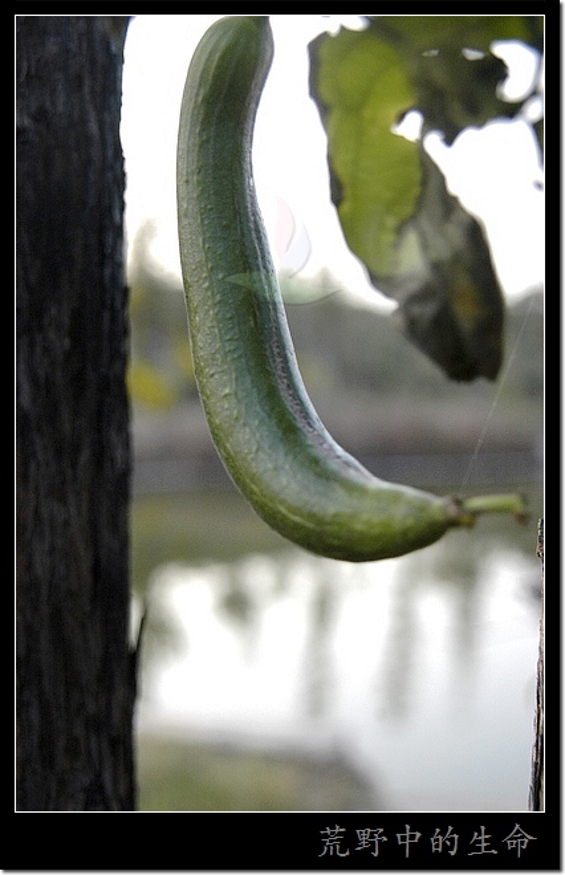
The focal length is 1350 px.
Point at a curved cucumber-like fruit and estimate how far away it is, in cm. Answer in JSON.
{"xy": [260, 334], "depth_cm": 40.7}
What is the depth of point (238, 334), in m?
0.404
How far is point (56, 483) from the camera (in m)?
0.574
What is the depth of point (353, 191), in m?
0.438
